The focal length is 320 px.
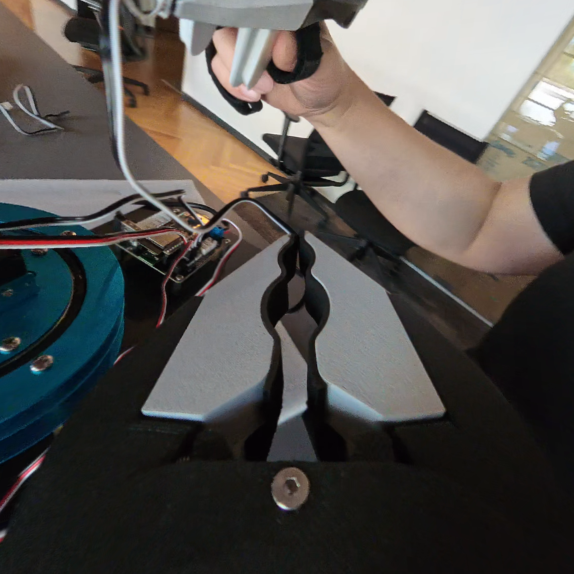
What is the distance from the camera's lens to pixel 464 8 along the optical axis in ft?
5.281

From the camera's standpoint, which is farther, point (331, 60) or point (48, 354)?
point (331, 60)

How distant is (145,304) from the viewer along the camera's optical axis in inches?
9.27

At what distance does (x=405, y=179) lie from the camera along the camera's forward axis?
0.301 meters

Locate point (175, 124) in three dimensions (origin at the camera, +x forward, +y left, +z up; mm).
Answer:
(2838, 993, 1473)

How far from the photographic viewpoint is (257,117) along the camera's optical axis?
9.202 feet

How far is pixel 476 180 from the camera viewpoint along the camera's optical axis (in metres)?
0.308

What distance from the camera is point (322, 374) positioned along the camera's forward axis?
0.241ft

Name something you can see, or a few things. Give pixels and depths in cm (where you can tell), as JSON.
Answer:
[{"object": "worktop", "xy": [0, 114], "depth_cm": 35.1}, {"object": "wooden floor", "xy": [207, 147], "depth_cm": 272.6}, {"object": "circuit board", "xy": [174, 242]}, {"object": "thin black-and-white wire", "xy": [116, 97]}]

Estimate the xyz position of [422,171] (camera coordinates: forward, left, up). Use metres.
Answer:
(0.296, -0.131, 0.112)

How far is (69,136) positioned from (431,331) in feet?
1.430

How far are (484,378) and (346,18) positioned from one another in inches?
7.10

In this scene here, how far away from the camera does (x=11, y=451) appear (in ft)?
0.404

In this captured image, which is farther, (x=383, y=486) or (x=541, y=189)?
(x=541, y=189)

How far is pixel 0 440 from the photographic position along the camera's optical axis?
0.114 meters

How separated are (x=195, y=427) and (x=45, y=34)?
16.198ft

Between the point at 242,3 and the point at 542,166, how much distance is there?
2268mm
